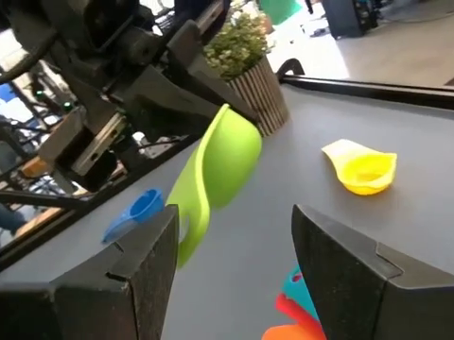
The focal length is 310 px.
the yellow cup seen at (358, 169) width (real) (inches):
3
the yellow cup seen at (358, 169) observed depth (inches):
13
